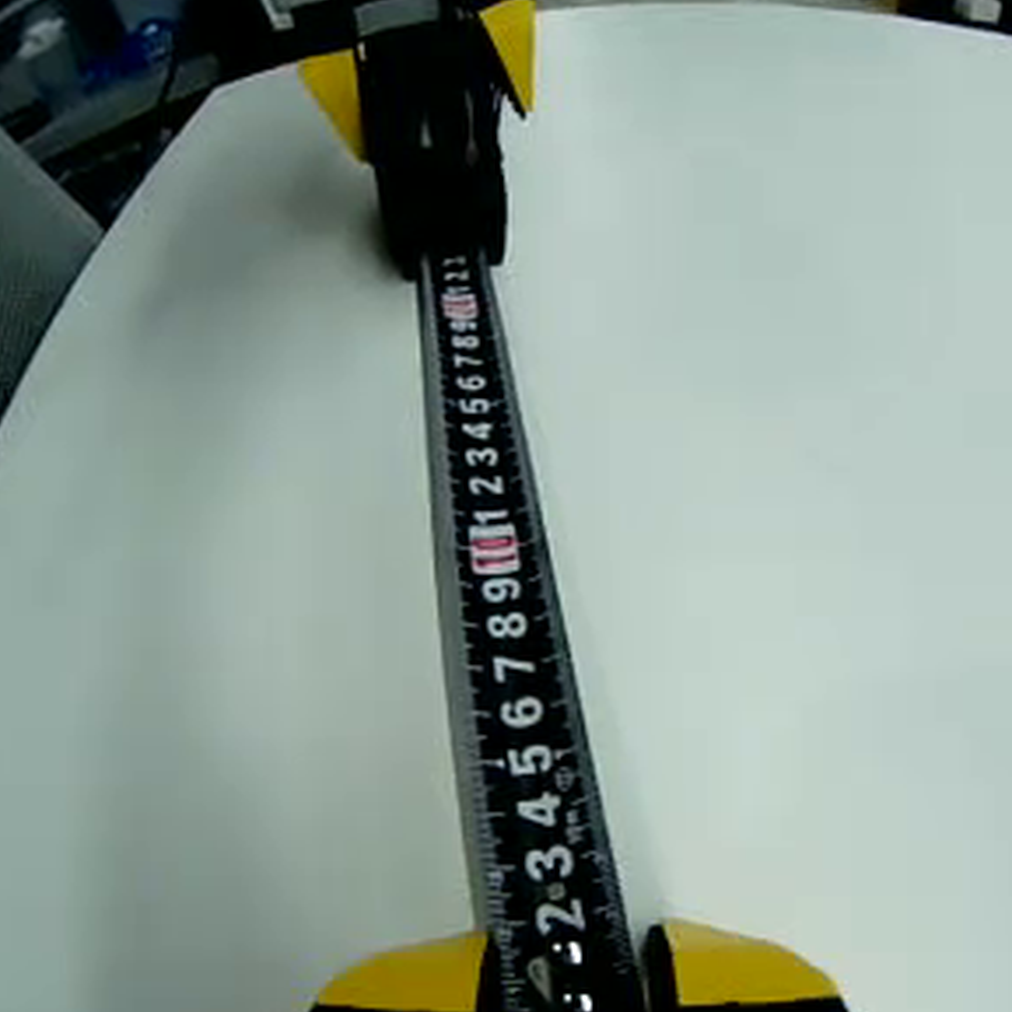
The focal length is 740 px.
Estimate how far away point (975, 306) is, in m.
0.232
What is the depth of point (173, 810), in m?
0.145
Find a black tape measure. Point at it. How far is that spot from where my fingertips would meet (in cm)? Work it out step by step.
Where the fingertips would meet: pixel (606, 926), depth ≈ 12.5 cm
Black tape measure: pixel (537, 824), depth ≈ 12.8 cm
Forward = object depth − fingertip depth = 12.8 − 12.5 = 0.3 cm
Right of the fingertips ≈ -1.2 cm
Down from the fingertips ≈ -1.9 cm
Total distance = √(forward² + right² + down²) = √(0.3² + (-1.2)² + (-1.9)²) = 2.3 cm
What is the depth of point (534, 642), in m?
0.152
